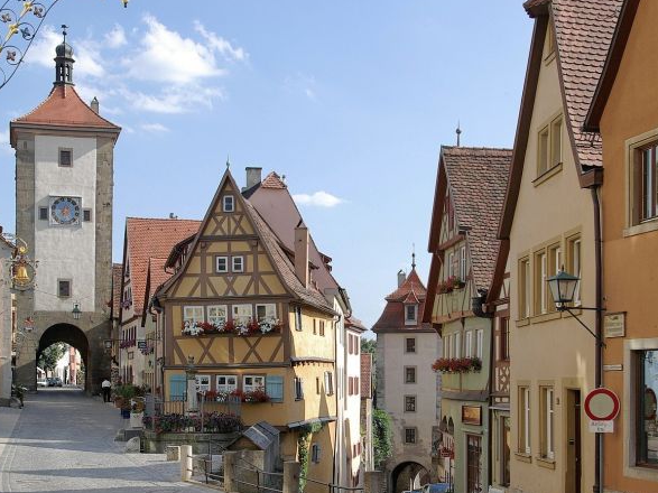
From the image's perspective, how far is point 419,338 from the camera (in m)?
61.8

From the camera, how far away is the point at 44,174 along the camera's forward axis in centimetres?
6638

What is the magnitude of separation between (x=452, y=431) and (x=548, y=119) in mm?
13051

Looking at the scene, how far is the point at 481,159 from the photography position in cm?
3231

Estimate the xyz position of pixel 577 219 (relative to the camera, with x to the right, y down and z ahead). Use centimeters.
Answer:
(410, -45, 1926)

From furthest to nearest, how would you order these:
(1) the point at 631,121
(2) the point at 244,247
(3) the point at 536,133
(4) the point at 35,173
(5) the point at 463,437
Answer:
(4) the point at 35,173, (2) the point at 244,247, (5) the point at 463,437, (3) the point at 536,133, (1) the point at 631,121

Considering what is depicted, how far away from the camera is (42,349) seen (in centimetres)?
7082

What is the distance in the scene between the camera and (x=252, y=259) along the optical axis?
4142 centimetres

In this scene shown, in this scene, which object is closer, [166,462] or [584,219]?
[584,219]

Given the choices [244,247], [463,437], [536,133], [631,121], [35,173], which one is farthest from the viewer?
[35,173]

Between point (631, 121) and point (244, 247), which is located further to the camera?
point (244, 247)

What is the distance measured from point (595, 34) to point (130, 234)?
42290 mm

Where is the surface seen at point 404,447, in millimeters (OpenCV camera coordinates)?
(3887, 10409, 60541)

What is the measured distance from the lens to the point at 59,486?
24403mm

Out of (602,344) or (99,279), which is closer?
(602,344)

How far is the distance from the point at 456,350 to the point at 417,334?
95.9ft

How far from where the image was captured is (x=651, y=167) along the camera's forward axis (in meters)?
16.6

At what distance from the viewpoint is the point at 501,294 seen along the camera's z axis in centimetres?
2766

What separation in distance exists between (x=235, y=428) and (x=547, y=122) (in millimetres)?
19204

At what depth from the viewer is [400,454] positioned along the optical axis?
6023 centimetres

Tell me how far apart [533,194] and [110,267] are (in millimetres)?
47593

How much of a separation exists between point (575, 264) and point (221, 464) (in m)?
11.9

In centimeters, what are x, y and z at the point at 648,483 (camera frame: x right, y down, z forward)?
(437, 324, 1600)
